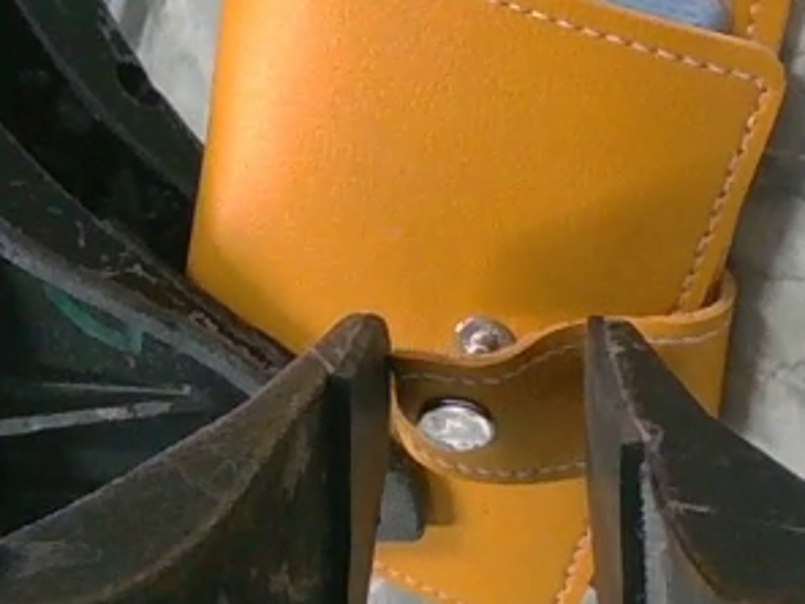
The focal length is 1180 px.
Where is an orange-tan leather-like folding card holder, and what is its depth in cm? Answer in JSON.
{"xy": [499, 72], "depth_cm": 14.0}
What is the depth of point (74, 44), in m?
0.187
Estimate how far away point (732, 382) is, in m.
0.159
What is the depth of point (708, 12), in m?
0.141
